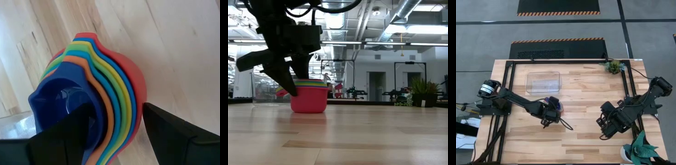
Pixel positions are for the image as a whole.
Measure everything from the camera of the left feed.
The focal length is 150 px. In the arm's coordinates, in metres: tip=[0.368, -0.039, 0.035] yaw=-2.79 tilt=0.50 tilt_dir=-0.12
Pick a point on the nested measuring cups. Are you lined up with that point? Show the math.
Nested measuring cups: pixel (92, 92)
Going straight down, the gripper lands at: (115, 109)
Offset right in the image ~ -0.006 m
Offset up in the image ~ 0.017 m
Image right, in the arm's axes = (cos(yaw), sin(yaw)) = (cos(-2.79), sin(-2.79)) = (-0.939, -0.344)
Image up, in the arm's axes = (-sin(yaw), cos(yaw)) = (0.344, -0.939)
Move = offset right * image right + offset up * image up = -0.006 * (-0.939, -0.344) + 0.017 * (0.344, -0.939) = (0.011, -0.014) m
Target = tip + move = (0.368, -0.039) + (0.011, -0.014) = (0.379, -0.053) m
Length of the move = sqrt(0.011**2 + (-0.014)**2) = 0.018 m
Lined up (within 0.02 m)? 0.018 < 0.02, so yes
